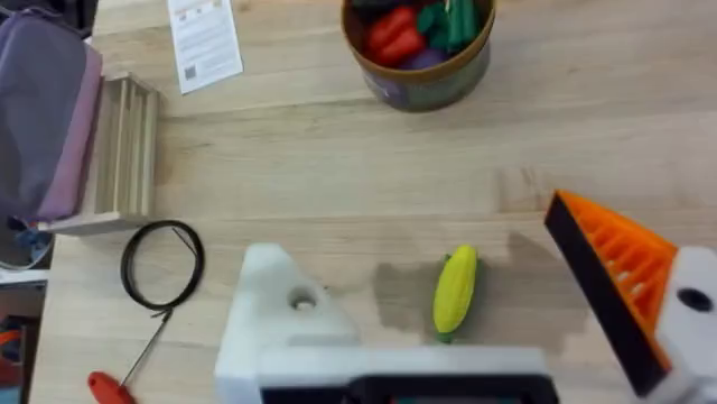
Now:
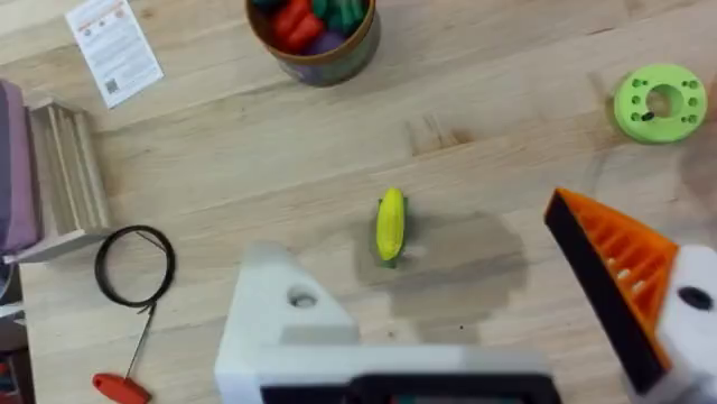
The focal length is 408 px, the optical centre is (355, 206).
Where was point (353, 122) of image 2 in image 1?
[434, 158]
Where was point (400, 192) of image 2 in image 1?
[474, 252]
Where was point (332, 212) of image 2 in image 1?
[387, 257]
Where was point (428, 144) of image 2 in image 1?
[521, 202]
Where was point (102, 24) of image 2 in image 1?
[199, 11]
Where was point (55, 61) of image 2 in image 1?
[146, 39]
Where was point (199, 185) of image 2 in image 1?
[250, 192]
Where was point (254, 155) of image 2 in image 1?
[315, 172]
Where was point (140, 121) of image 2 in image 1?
[208, 113]
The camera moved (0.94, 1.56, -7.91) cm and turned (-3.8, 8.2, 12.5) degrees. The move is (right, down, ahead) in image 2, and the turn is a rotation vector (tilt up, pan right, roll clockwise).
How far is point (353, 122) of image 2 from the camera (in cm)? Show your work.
In image 1: (434, 158)
Lens distortion: small
With the camera's turn undone = (434, 158) rotated by (3.8, -8.2, -12.5) degrees = (361, 122)
Shift in x = 361 − 353 = 8 px, too small to triangulate
Estimated depth ≈ 54.0 cm
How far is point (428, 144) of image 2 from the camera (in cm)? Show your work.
In image 1: (521, 202)
Lens distortion: small
With the camera's turn undone = (521, 202) rotated by (3.8, -8.2, -12.5) degrees = (450, 148)
Shift in x = 450 − 428 = 22 px
Pixels from centre = 450 − 355 = 95 px
Depth = (focal length × move right − pixels from centre × move ahead) / shift = (408 × 0.94 − 95 × (-7.91)) / 22 = (383.52 − (-751.45)) / 22 = 1134.97 / 22 = 51.6 cm
